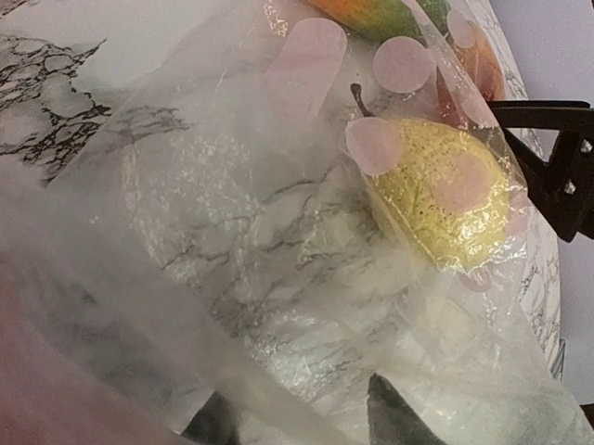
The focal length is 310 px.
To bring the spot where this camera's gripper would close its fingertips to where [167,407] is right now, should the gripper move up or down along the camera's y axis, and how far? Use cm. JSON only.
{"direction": "down", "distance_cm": 1.8}

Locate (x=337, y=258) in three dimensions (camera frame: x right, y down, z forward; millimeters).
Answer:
(17, 14, 154)

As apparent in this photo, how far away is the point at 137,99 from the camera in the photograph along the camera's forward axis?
0.109 meters

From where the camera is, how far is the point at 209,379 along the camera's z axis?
0.375 ft

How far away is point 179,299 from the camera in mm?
113

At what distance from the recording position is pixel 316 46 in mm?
156

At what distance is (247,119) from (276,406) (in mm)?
132

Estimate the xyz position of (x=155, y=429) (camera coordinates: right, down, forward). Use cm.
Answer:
(-5.9, 8.1, 9.9)

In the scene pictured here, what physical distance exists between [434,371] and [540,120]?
172 millimetres

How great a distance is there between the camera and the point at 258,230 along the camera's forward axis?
0.133 metres

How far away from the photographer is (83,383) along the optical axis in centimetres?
8.7

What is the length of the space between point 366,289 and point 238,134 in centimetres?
10.1

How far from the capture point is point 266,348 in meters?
0.130

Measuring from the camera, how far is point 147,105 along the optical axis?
11.1 centimetres

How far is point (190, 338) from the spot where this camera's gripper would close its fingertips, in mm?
50

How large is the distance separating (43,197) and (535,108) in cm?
21.2

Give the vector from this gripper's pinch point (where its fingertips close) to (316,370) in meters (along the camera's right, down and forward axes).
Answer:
(0.006, 0.016, 0.049)

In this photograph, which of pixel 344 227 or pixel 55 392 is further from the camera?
pixel 344 227

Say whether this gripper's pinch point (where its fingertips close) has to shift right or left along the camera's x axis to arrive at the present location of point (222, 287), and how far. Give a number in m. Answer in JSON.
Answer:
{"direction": "left", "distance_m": 0.033}

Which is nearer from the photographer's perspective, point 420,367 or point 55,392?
point 55,392

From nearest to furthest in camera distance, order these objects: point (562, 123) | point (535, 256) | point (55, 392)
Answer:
point (55, 392)
point (562, 123)
point (535, 256)

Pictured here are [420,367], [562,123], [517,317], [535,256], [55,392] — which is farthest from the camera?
[535,256]

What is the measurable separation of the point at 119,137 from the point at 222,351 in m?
0.095

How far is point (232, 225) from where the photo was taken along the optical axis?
12.7 cm

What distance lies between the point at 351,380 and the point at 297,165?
114 millimetres

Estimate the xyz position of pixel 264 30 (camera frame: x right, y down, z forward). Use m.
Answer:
(-0.020, -0.106, 0.144)

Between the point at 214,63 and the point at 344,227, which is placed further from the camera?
the point at 344,227
